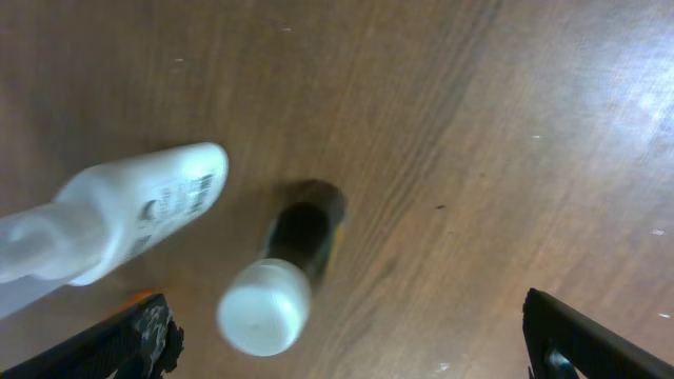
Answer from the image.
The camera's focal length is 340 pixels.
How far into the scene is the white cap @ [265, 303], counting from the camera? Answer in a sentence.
The white cap @ [265, 303] lies at roughly 115 mm from the camera.
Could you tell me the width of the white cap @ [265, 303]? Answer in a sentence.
The white cap @ [265, 303] is roughly 28 mm across.
